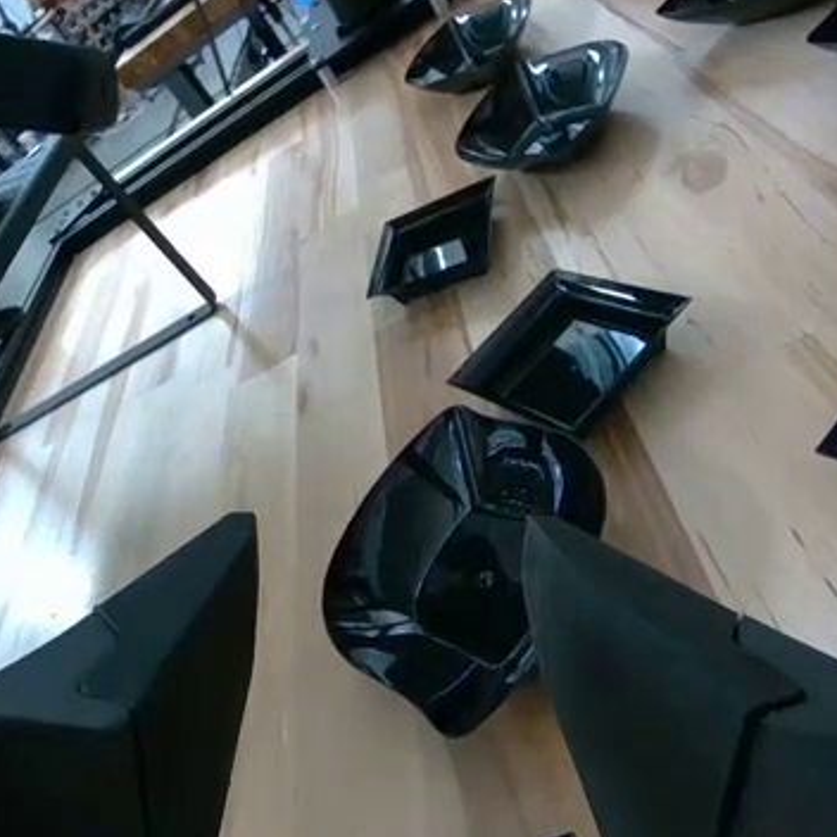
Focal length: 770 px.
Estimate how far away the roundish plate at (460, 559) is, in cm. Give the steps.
Real span ~ 9.0 cm
Opposite edges: (393, 691), (527, 423)
Span in pixels = sqrt((527 - 393)**2 + (691 - 423)**2) = 300 px
Distance from the camera = focal length * real span / span in pixels = 770 * 9.0 / 300 = 23.1 cm
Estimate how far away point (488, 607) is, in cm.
22.2
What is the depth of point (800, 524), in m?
0.199
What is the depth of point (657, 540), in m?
0.219
